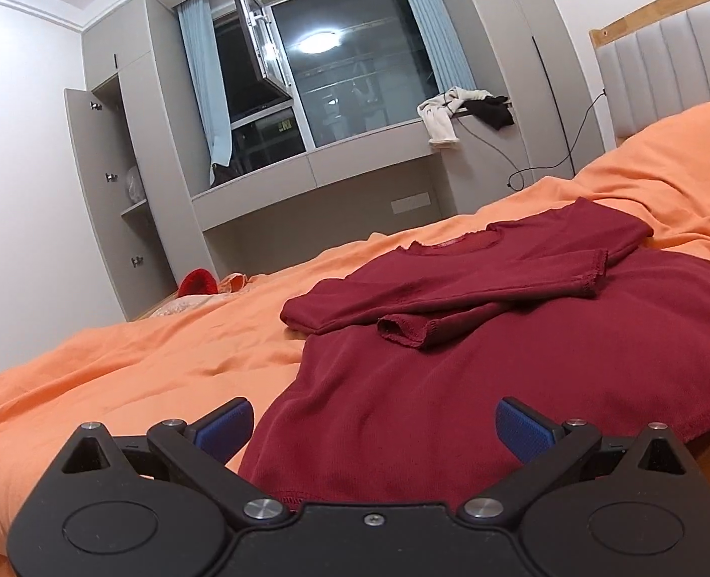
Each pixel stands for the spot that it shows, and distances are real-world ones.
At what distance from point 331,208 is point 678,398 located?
2.401 meters

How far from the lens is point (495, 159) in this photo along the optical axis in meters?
1.785

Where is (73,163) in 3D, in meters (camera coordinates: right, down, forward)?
(-1.615, -0.737, 1.619)

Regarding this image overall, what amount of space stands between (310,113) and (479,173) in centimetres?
138.7

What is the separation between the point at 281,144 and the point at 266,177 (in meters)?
0.785

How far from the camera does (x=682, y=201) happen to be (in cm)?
41.5

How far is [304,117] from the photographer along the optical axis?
242.2cm

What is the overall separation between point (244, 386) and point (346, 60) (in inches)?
110.33

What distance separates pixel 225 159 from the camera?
2.041 metres

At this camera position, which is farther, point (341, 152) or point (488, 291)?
point (341, 152)

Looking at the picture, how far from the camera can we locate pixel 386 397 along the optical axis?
0.209 m

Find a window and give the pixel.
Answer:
[350, 75]

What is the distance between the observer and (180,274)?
204.0 cm

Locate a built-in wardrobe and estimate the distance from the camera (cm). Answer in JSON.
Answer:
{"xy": [114, 185], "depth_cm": 196.0}

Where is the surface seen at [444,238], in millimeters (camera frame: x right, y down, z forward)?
(171, -97, 706)

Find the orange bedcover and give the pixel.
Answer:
[144,366]

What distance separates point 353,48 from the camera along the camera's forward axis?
2431 mm

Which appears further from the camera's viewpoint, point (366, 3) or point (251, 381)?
point (366, 3)

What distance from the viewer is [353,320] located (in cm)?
37.7

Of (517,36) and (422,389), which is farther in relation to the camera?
(517,36)
